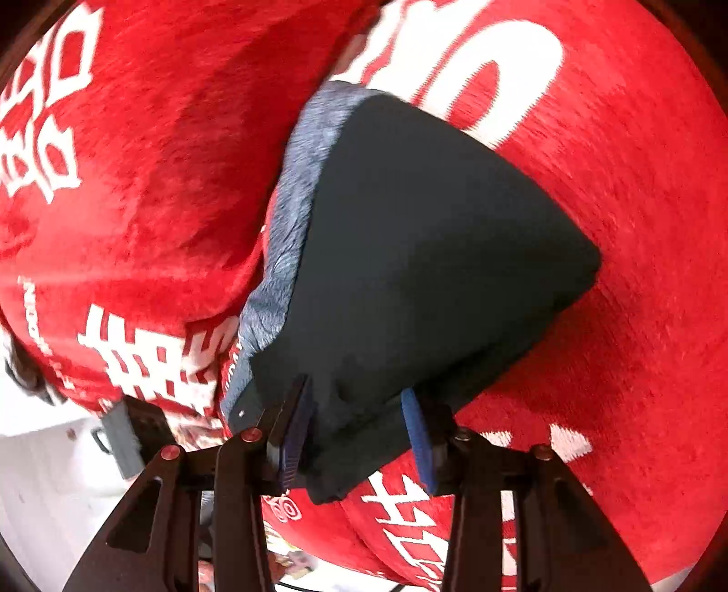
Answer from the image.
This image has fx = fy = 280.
If I'm looking through this camera, how far away is the spot at [359, 530]? Reply in plain English.
Answer:
About 24.0 cm.
What is the Euclidean distance between the spot at [552, 148] and the spot at [577, 246]? Reply in plain English.
Answer:
It's about 4.2 cm.
How far does the camera sit from the spot at [577, 246]? Reply in plain English.
Answer:
About 7.3 cm.
What is the distance between the camera and the spot at [536, 318]? Reply in plain English.
Answer:
Close to 8.9 cm.
What is the depth separation between the spot at [434, 371] and the spot at [138, 243], the farther of the two? Reply in plain English.
Answer:
By about 10.2 cm.
